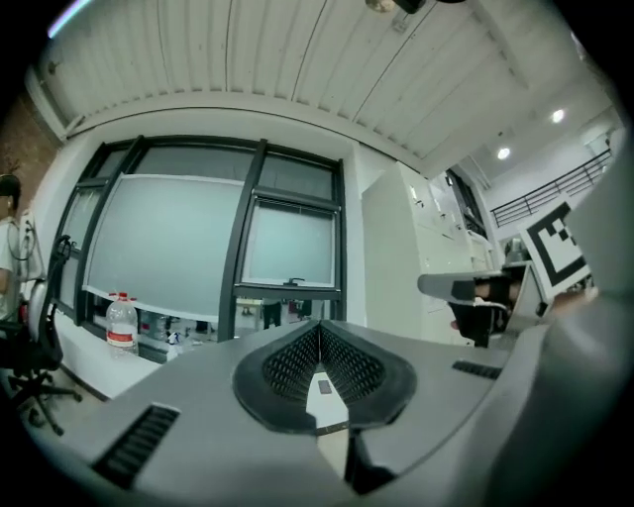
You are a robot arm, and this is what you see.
Input: Quick one: depth of the surface at x=409, y=265?
Output: It's 66.6 cm away.
Input: What's the as-the-crow-flies distance from the grey screen near x=290, y=246 to the surface at x=409, y=265?
Output: About 92.0 cm apart.
Input: From where this photo was taken, how far away is the surface at x=340, y=246?
Output: Estimated at 133.0 cm.
Input: How far is the grey screen near x=290, y=246 from me, looking through this camera?
Output: Around 127.2 cm.
